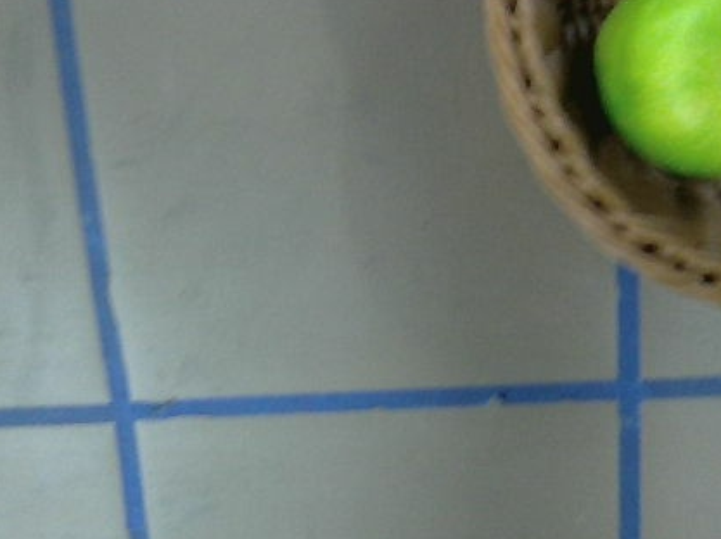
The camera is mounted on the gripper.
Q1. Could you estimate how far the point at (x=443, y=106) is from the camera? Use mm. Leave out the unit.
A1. 344

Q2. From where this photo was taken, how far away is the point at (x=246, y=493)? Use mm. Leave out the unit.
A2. 383

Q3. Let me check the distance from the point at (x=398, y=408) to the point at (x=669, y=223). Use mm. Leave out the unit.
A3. 144

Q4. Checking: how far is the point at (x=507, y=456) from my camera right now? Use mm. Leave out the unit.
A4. 375

